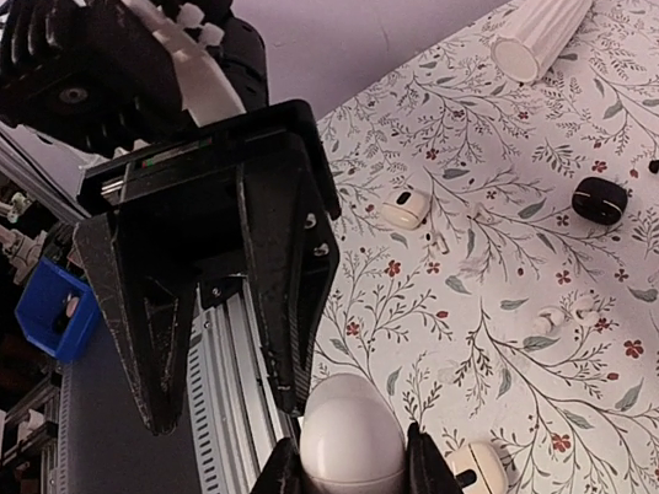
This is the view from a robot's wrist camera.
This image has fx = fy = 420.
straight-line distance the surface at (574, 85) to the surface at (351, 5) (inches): 15.5
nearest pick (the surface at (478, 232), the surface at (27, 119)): surface at (27, 119)
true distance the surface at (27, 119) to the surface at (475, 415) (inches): 13.7
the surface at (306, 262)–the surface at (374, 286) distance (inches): 11.3
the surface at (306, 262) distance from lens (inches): 6.5
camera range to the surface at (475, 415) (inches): 12.4
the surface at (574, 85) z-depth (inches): 17.3
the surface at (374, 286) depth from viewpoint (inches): 17.5
